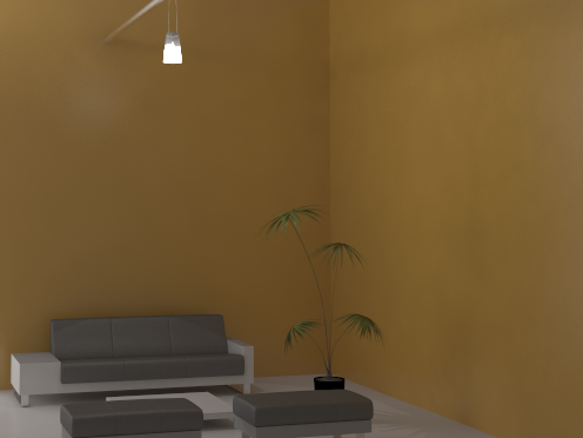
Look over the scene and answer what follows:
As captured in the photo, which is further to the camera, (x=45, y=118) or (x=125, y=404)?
(x=45, y=118)

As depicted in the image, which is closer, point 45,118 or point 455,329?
point 455,329

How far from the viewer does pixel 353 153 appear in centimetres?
1178

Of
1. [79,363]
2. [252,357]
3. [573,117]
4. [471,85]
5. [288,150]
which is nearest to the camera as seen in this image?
[573,117]

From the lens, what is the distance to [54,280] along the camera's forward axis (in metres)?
11.2

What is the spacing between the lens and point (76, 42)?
37.0 feet

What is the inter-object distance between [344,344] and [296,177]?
1.98 metres

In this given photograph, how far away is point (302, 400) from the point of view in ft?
27.5

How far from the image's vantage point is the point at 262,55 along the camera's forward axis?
475 inches

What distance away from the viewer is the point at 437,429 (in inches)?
372

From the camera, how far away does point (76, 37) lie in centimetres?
1128

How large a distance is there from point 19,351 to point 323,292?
3.56 metres

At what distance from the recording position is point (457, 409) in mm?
9747

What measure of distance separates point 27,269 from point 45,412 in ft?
6.06

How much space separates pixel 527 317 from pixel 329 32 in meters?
4.96

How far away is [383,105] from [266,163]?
5.70ft

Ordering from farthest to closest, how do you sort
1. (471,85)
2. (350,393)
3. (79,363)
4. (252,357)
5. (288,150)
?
1. (288,150)
2. (252,357)
3. (79,363)
4. (471,85)
5. (350,393)

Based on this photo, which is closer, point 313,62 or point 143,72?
point 143,72

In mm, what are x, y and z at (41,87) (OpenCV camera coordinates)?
(-2721, -1422, 11147)

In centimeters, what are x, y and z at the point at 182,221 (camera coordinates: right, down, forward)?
(-123, 3, 1175)

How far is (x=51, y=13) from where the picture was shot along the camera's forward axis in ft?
36.6

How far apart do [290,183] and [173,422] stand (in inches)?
188

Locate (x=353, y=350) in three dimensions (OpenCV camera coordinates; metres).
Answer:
(0.68, 1.45, 11.85)
